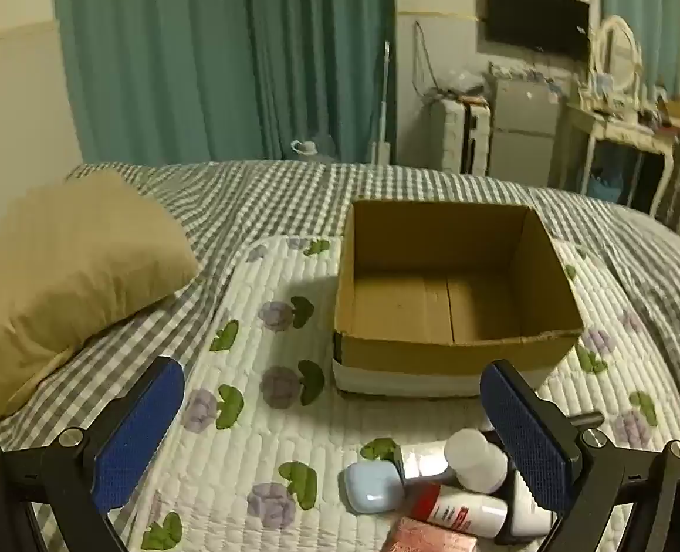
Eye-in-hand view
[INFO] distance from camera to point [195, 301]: 15 inches
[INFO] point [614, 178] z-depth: 71 inches
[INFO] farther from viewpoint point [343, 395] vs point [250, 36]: point [250, 36]
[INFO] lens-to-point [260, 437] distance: 12 inches
